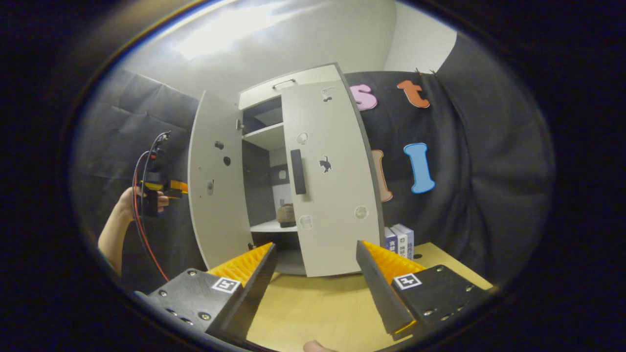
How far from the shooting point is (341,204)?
1.542 feet

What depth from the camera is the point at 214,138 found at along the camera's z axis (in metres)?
0.46

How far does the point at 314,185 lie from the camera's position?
1.621 feet

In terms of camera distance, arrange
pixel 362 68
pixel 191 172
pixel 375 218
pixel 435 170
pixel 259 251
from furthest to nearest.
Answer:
pixel 362 68 > pixel 435 170 > pixel 375 218 > pixel 191 172 > pixel 259 251

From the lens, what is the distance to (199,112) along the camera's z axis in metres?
0.38

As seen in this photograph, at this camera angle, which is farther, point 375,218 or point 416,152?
point 416,152

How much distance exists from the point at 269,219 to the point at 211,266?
1.508 ft

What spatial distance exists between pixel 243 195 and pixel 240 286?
0.57 meters

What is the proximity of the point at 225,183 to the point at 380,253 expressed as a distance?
0.54 metres

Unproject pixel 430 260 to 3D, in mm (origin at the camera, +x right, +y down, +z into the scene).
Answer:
(578, 452, 520)

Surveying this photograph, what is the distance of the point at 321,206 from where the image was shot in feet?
1.58

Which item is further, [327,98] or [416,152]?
[416,152]

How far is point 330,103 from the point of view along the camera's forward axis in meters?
0.51

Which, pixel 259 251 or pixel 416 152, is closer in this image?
pixel 259 251

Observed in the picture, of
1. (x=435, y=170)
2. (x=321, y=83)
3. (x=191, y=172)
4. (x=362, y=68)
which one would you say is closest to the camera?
(x=191, y=172)

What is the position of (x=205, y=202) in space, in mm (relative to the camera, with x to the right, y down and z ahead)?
(-326, 78, 387)

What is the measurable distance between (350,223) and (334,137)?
31.8 cm

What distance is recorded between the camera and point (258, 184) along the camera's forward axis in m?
0.74

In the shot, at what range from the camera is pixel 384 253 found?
0.11m

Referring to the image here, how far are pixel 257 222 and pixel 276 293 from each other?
38.4 cm

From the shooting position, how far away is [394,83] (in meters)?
0.77

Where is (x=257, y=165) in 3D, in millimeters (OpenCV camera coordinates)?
(-287, -83, 762)

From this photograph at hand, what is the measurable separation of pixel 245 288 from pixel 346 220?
0.42 m
